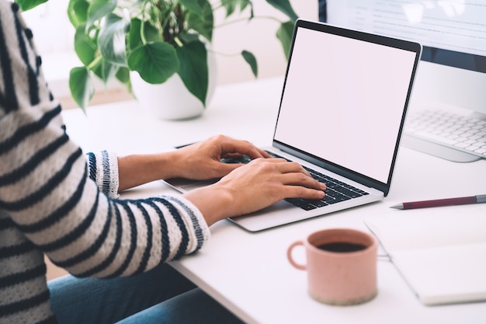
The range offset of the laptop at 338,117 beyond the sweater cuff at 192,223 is 0.8 ft.
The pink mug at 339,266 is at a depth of 3.8 ft.
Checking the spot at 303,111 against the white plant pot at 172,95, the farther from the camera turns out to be the white plant pot at 172,95.
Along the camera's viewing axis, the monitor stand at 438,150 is 5.5 ft out.
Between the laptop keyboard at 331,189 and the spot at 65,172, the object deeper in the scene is the laptop keyboard at 331,189.
